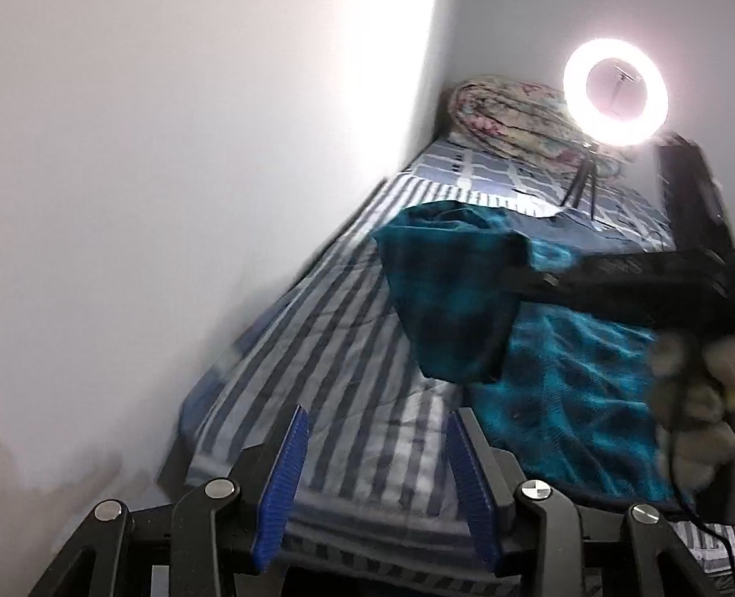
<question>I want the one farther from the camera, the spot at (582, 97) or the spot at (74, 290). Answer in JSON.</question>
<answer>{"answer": "spot at (582, 97)"}</answer>
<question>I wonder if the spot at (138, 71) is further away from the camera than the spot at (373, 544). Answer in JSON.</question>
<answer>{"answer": false}</answer>
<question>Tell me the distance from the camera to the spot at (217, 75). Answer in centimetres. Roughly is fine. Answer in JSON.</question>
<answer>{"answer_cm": 22}</answer>
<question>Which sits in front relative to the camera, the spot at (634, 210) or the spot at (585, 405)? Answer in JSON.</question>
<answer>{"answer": "spot at (585, 405)"}</answer>
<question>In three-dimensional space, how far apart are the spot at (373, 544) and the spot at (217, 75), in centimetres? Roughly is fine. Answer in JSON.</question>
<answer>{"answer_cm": 35}</answer>
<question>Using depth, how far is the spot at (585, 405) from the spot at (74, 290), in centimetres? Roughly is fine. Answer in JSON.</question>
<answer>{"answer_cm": 42}</answer>
